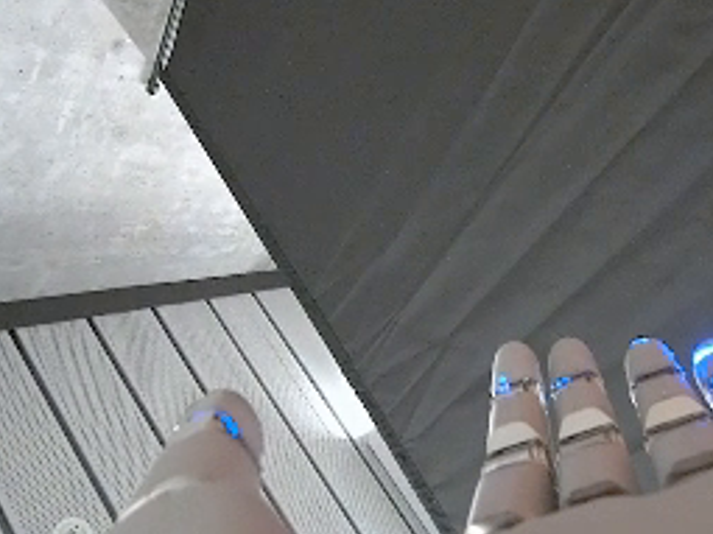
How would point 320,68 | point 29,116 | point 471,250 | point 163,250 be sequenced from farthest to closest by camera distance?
1. point 163,250
2. point 29,116
3. point 320,68
4. point 471,250

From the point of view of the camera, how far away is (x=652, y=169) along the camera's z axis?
715 mm

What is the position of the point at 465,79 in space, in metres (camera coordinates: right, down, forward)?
(0.157, -0.233, 0.874)

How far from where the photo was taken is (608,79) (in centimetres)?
73.6

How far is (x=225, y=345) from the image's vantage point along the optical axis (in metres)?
2.026

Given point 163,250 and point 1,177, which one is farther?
point 163,250

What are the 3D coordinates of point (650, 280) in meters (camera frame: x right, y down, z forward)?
(0.366, 0.017, 0.729)

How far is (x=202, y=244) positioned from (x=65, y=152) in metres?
0.607

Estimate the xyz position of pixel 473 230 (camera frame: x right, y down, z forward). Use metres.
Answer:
(0.176, -0.045, 0.894)

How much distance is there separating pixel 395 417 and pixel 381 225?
0.972 ft

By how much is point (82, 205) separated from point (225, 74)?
0.591 m

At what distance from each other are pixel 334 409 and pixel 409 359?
1.145 meters

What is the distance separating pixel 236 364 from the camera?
78.37 inches

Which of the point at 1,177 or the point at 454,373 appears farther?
the point at 1,177

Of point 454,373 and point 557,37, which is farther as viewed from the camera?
point 454,373

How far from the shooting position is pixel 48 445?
4.930 feet

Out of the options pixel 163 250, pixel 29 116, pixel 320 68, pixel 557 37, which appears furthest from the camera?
pixel 163 250

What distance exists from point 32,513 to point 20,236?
1.938 ft

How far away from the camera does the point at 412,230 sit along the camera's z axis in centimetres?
97.0

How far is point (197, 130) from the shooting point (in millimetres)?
1350

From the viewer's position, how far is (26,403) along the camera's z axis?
1547 millimetres

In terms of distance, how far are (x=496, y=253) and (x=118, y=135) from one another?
1024mm

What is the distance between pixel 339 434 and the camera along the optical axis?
202.0 centimetres
